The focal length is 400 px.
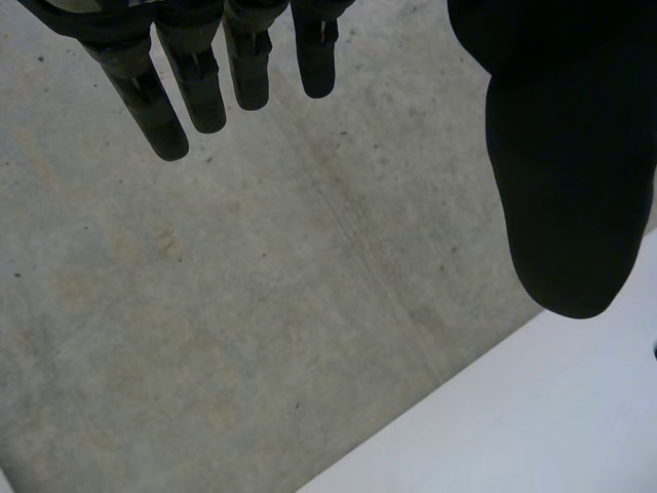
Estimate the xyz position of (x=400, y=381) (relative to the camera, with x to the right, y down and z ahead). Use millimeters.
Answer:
(111, 204, 624)

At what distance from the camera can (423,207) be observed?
66.7 cm

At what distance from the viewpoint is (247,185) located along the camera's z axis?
62.6cm

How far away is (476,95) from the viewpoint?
2.334 feet

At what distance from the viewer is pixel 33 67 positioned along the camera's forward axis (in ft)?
1.962

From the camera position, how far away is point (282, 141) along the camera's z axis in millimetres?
644

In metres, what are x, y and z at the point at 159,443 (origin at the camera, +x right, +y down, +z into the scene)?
(-0.238, 0.270, 0.559)

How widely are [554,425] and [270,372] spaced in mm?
369

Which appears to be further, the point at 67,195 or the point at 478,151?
the point at 478,151

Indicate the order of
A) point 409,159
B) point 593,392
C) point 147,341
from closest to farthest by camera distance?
1. point 593,392
2. point 147,341
3. point 409,159

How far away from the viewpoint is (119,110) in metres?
0.609

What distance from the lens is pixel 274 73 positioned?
25.86 inches

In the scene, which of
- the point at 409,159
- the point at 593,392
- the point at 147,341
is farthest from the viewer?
the point at 409,159

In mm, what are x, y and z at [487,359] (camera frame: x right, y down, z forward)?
(243, 170, 620)

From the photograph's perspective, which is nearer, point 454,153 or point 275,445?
point 275,445

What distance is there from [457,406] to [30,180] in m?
0.680

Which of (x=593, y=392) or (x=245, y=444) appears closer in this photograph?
(x=593, y=392)

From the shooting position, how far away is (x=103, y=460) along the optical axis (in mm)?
545

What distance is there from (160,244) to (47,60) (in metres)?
0.330

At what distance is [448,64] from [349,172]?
0.275 metres

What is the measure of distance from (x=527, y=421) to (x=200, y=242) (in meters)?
0.480

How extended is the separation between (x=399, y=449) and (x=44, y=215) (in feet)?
1.935

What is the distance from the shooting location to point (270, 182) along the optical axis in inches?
24.89
